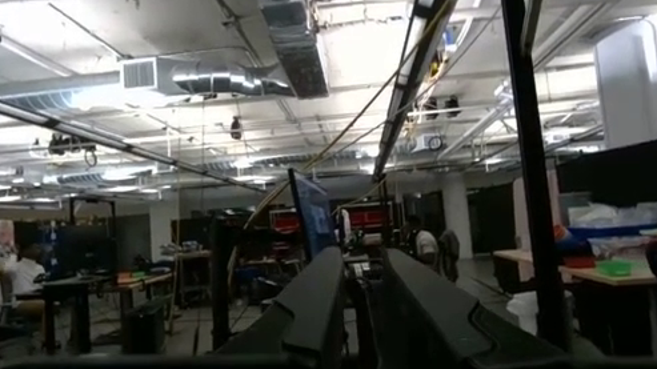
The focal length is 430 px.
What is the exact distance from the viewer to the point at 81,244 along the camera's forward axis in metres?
4.266

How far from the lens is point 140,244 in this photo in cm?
528.4

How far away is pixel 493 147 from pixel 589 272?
3809mm

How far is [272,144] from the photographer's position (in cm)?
573.3

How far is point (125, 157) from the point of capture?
5523 millimetres

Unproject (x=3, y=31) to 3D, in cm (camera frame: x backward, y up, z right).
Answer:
(-332.2, 119.5, -253.7)

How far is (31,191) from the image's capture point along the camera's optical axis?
535.2 centimetres

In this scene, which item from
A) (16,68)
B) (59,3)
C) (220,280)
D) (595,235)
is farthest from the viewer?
(16,68)

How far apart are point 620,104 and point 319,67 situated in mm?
2595

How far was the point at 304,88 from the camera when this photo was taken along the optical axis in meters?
3.834

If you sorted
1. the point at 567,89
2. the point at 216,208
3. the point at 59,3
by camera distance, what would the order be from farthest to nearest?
the point at 216,208
the point at 567,89
the point at 59,3

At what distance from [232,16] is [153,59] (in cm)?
74.9

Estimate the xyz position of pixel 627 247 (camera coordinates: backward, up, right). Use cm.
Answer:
(-226.2, -33.0, 156.9)

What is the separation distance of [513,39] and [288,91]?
125.04 inches

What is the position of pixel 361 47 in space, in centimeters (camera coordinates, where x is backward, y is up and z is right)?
(-381.6, 120.5, 29.1)

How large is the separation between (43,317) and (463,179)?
4.892 metres

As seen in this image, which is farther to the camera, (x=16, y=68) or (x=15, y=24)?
(x=16, y=68)

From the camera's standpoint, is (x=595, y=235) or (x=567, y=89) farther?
(x=567, y=89)

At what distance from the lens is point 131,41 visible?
3.613 m

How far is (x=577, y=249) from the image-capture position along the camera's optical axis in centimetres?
244.6

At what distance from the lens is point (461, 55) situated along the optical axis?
3845mm

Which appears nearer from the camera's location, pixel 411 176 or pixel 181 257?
pixel 181 257

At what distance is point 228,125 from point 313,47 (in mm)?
2575
